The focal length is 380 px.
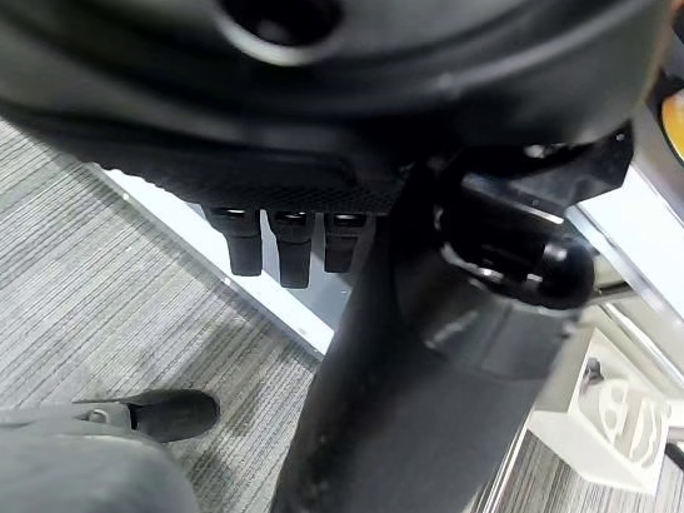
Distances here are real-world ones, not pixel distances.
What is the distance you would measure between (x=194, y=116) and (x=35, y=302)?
2.025ft

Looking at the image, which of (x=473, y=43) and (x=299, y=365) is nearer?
(x=473, y=43)

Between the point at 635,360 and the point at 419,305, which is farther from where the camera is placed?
the point at 635,360

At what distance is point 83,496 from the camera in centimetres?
17.5

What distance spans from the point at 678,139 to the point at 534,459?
0.753 metres

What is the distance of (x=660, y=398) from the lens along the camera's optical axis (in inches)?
30.77

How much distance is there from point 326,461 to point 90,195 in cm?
64.5

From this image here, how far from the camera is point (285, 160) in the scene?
0.061 meters

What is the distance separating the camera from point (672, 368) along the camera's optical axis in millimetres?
769

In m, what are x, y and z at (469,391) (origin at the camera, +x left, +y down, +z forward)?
(-0.022, 0.024, 0.065)

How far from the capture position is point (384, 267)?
71mm

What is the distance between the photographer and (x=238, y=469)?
21.98 inches

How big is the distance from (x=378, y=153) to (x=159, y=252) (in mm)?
615

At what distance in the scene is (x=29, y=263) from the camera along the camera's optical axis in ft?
1.725

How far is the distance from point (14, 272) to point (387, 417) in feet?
2.101

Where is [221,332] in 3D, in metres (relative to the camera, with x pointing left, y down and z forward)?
(0.195, 0.123, 0.604)

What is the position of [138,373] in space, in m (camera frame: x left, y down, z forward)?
(0.297, 0.171, 0.539)

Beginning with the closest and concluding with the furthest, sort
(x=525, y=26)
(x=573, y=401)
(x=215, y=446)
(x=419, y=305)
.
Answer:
(x=525, y=26), (x=419, y=305), (x=215, y=446), (x=573, y=401)

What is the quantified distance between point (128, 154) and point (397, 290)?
0.165ft

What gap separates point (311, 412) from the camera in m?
0.090

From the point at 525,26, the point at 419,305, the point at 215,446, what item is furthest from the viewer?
the point at 215,446

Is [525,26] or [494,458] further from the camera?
[494,458]

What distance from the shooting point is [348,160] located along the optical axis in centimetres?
6.2
